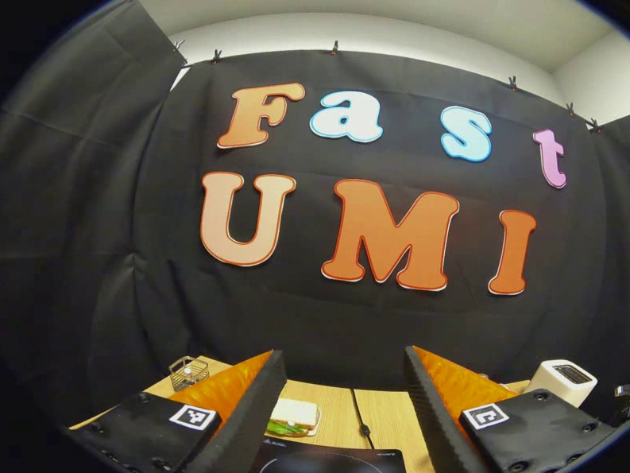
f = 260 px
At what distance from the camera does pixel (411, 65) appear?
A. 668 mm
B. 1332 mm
A

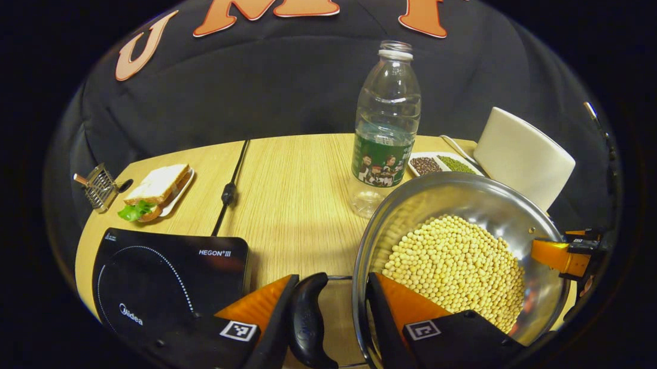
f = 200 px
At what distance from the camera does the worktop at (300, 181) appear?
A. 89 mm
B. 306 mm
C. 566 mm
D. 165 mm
B

